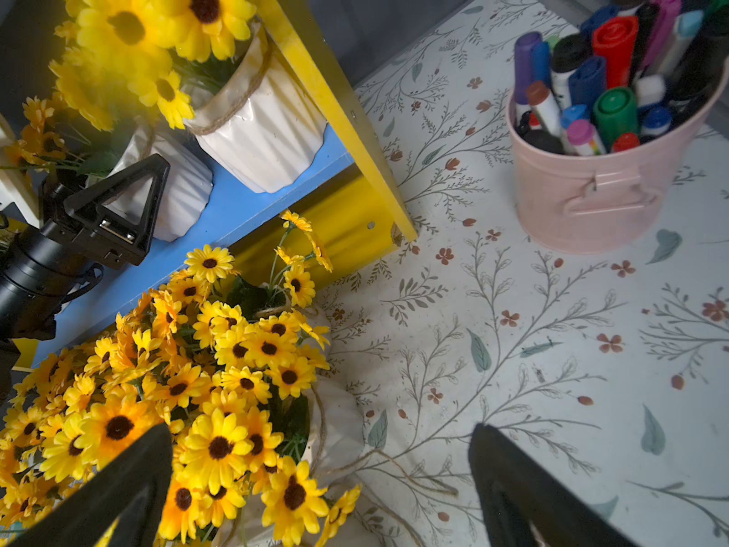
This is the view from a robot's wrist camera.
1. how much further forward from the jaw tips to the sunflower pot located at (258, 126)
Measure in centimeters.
Close to 16.6 centimeters.
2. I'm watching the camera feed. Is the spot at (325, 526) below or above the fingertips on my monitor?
The spot at (325, 526) appears below the fingertips in the picture.
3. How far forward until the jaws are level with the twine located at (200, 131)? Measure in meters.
About 0.168 meters, forward only.
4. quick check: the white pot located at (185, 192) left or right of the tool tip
Hmm, left.
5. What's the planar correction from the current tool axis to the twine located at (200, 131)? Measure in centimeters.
The sideways and vertical offset from the gripper's axis to the twine located at (200, 131) is 8.9 centimeters to the left and 7.2 centimeters up.
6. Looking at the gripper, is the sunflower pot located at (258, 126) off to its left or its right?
Should be left.
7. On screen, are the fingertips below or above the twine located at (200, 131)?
In the picture, the fingertips are below the twine located at (200, 131).
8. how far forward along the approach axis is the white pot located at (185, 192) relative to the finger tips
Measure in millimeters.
The white pot located at (185, 192) is 235 millimeters ahead.
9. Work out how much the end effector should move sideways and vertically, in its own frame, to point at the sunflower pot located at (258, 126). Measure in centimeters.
In the end effector's frame, pointing the fingers straight at the sunflower pot located at (258, 126) calls for a shift of 4.8 centimeters to the left and 7.5 centimeters up.
